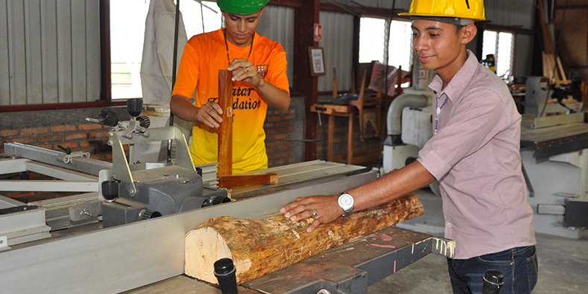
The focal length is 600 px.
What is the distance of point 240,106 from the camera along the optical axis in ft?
8.06

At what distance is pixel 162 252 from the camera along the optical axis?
146 centimetres

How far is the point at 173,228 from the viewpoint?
149cm

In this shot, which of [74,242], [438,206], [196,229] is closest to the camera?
[74,242]

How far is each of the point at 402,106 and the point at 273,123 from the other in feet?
6.48

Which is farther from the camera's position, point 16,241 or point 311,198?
point 311,198

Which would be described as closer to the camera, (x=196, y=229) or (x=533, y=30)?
(x=196, y=229)

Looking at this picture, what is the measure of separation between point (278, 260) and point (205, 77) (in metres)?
1.11

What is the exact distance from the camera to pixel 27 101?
4715 millimetres

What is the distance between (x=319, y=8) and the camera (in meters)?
7.06

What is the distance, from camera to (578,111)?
21.9 feet

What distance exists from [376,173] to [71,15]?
3522mm

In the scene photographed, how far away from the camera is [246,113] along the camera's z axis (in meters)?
2.47

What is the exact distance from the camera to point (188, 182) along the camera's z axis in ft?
5.26

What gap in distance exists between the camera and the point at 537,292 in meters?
3.78

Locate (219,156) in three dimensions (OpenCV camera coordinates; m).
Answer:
(-0.27, 0.03, 2.15)

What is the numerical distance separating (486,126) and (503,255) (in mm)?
413

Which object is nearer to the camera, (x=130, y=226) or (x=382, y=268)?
(x=130, y=226)

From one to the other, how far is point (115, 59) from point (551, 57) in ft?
24.6

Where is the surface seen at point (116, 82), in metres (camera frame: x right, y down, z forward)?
(-1.61, -0.58, 5.41)

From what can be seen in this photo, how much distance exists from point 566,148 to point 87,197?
12.4ft

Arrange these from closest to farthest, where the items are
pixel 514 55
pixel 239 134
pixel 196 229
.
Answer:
1. pixel 196 229
2. pixel 239 134
3. pixel 514 55

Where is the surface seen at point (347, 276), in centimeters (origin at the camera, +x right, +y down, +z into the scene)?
(14, 33, 152)
